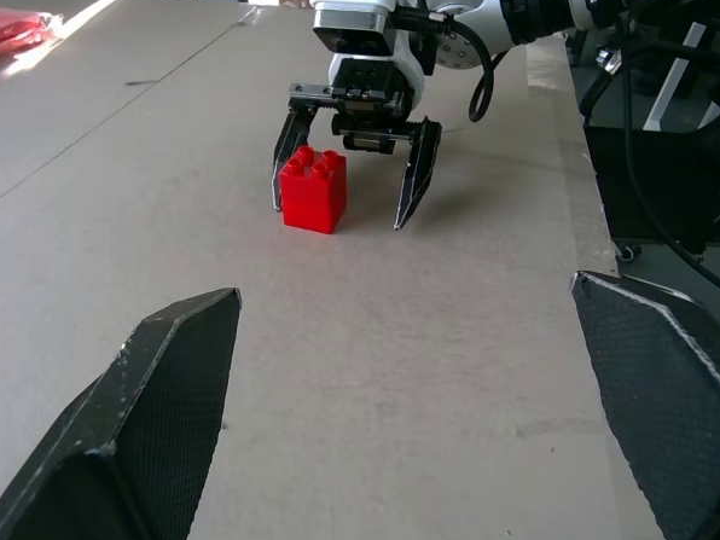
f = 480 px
estimated depth of point column 450, row 289: 25.3 cm
distance camera to point column 491, row 75: 31.9 cm
estimated depth of the red cube at column 314, row 192: 27.3 cm
camera-to-point column 289, row 302 distance: 24.5 cm
farther from camera (point column 657, row 474 vs point column 569, row 231): Point column 569, row 231
